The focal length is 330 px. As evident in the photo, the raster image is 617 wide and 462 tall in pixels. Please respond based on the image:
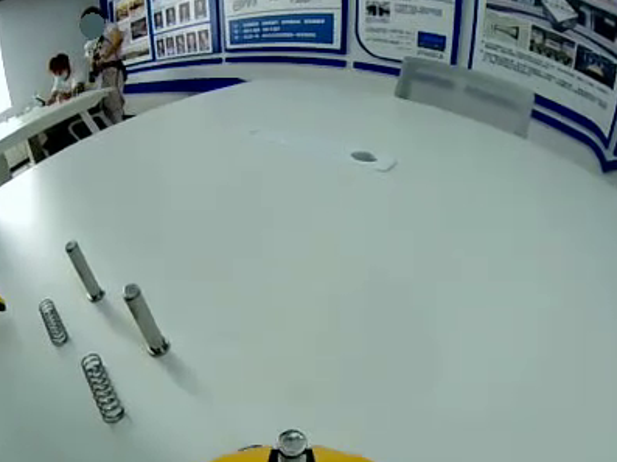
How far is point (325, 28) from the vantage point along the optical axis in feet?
6.641

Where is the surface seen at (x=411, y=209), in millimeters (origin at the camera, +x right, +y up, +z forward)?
(117, 28, 364)

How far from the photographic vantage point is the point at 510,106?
0.773 meters

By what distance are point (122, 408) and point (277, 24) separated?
8.782ft

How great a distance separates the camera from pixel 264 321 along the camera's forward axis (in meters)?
0.224

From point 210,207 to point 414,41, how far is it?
1999 millimetres

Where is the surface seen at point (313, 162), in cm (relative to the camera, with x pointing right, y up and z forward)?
(0.7, 9.7, 45.9)

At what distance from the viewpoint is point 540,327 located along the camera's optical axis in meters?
0.222

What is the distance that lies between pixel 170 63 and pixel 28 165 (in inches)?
83.22

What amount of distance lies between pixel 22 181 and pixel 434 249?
77.8 centimetres

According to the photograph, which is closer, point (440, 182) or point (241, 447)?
point (241, 447)

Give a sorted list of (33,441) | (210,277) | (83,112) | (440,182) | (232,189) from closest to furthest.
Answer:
(33,441) < (210,277) < (232,189) < (440,182) < (83,112)

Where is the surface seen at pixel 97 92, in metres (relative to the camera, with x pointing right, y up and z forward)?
(-1.343, 0.991, 1.708)

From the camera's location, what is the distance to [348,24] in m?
1.916

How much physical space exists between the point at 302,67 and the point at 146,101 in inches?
92.37

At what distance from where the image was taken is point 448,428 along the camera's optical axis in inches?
6.19

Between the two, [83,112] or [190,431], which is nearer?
[190,431]

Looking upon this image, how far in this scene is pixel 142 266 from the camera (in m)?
0.272

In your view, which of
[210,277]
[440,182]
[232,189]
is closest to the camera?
[210,277]

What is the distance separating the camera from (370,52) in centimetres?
195.9

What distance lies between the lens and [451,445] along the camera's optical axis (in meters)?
0.148

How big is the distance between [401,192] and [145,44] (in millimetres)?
3985

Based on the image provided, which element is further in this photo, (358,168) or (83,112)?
(83,112)
